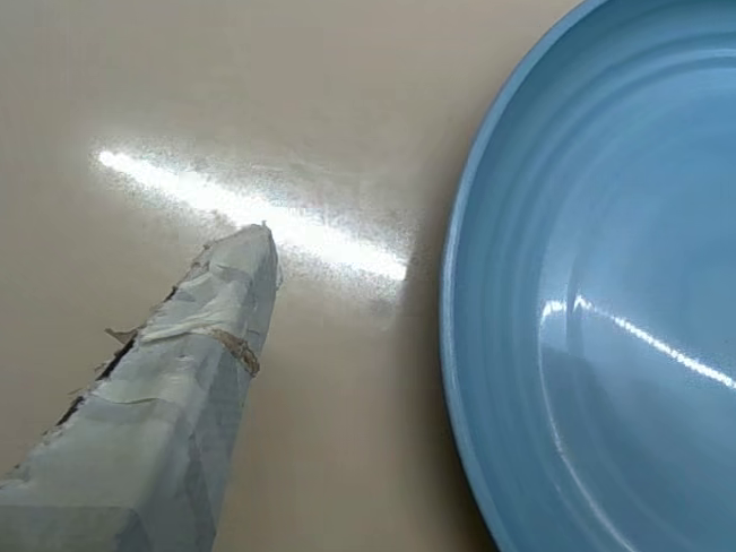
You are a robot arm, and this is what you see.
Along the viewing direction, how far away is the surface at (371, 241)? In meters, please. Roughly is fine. 0.18 m, roughly.
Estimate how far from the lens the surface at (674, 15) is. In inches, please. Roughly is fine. Close to 7 in.
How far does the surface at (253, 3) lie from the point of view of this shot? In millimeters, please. Looks like 184 mm.
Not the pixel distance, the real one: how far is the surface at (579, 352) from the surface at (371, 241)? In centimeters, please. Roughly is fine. Around 6 cm, point to point.
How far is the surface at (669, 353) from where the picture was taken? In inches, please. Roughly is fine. 7 in or so.
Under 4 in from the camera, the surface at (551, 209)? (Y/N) N
